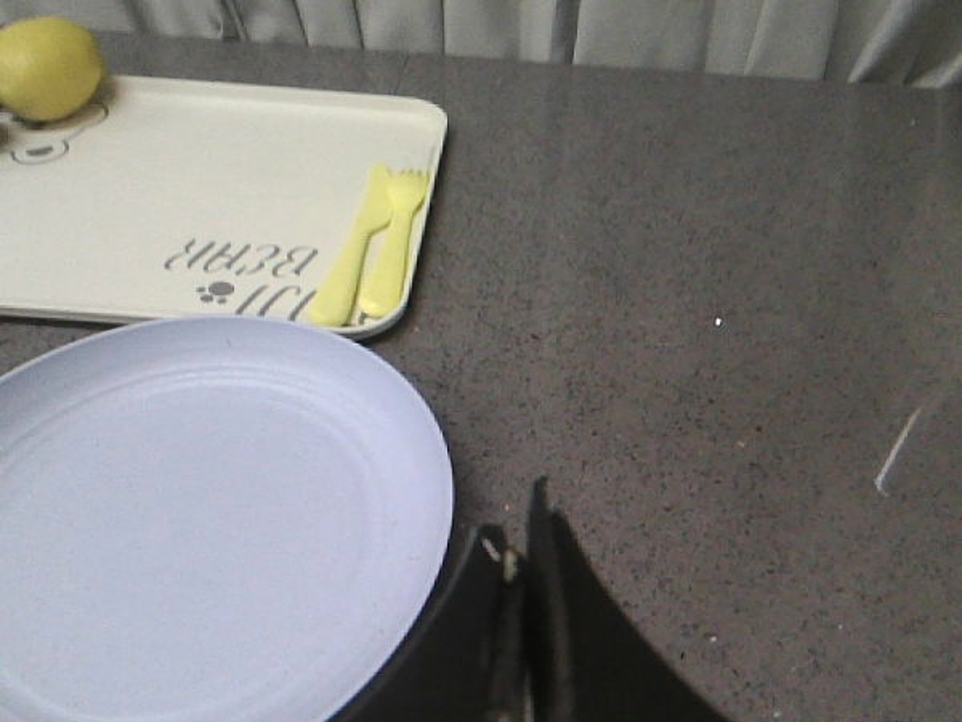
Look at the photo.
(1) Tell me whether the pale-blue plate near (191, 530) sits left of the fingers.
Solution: yep
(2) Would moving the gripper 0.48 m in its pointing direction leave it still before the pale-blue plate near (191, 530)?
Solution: nope
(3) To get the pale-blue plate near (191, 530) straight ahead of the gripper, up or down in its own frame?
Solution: down
